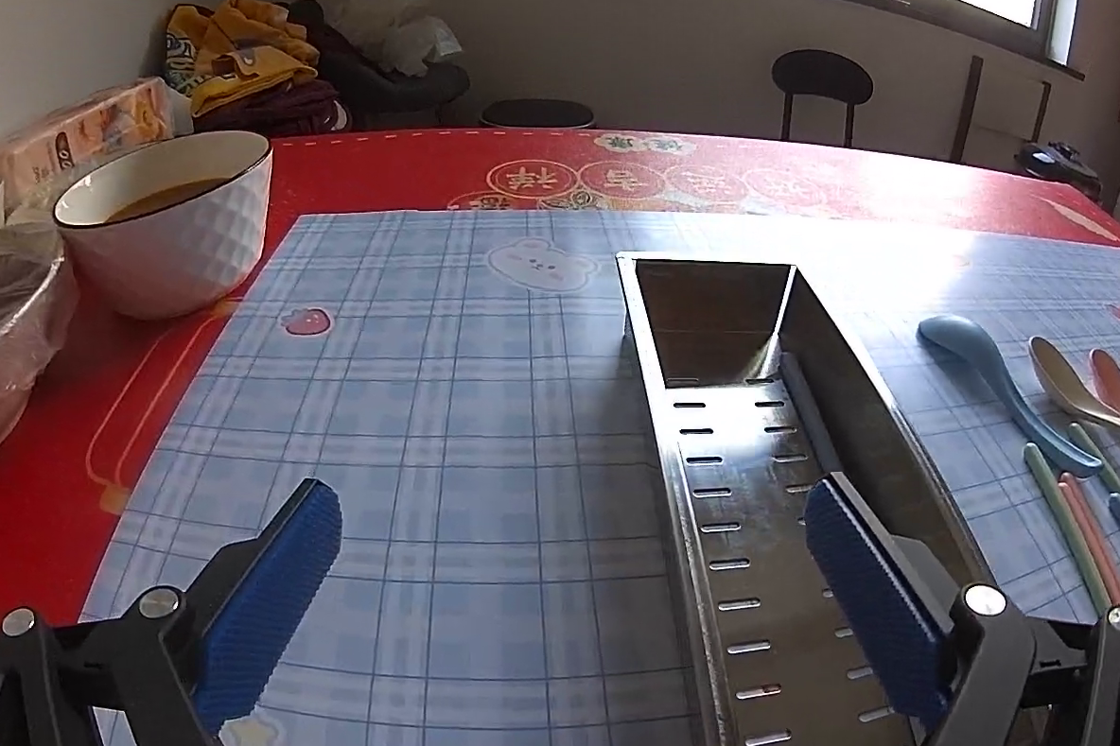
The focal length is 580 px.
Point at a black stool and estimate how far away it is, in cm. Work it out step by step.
Pixel: (513, 113)
Edges: (482, 112), (593, 114)
Apparent span = √((593 − 482)² + (114 − 112)²) = 111 px
Real span ≈ 22.5 cm
Distance = focal length × real span ÷ apparent span = 580 × 22.5 ÷ 111 = 117.6 cm
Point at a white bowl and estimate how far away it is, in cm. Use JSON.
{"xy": [166, 263], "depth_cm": 24.9}
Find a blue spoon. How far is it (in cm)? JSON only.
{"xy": [959, 336], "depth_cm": 26.9}
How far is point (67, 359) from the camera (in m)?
0.240
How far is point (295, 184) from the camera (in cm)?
43.9
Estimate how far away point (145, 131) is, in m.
0.501
